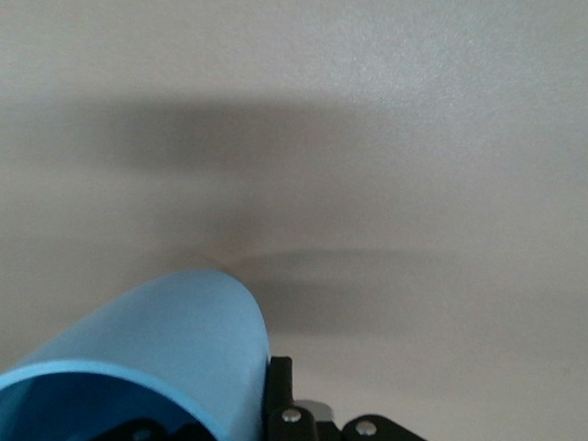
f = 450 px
How far away does the spot at x=30, y=179 sit from the point where this was shot?
I'd estimate 21.8 cm.
Give a pixel on the cup, and its distance along the optical axis in cm.
x=144, y=368, 10.3 cm
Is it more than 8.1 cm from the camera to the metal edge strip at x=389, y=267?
I'd need a view that shows the metal edge strip, and this one doesn't.
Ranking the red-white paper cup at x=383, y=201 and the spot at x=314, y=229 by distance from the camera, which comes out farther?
I can't answer that: there isn't a red-white paper cup in the photo.
